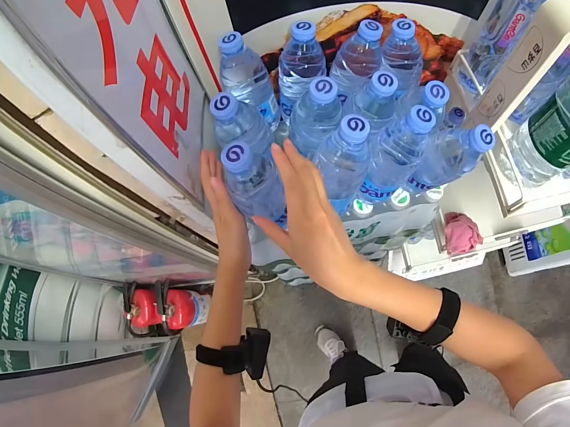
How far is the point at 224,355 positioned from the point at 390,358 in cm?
115.7

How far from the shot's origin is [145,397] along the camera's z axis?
4.139 feet

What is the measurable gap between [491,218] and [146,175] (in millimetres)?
742

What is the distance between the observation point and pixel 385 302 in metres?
0.307

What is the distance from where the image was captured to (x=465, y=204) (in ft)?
2.300

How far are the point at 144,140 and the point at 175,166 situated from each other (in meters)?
0.081

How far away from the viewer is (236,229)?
1.275ft

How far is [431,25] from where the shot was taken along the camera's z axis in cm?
39.6

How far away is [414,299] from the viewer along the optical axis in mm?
302

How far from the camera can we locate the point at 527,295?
130.6cm

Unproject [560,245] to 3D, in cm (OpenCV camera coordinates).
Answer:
(99.3, 11.2, 87.4)

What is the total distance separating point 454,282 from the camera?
1359 millimetres

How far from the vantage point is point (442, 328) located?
282mm

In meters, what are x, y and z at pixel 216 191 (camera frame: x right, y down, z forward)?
(-0.082, -0.026, 0.383)

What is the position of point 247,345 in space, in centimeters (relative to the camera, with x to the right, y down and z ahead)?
(-5.2, 16.7, 39.5)
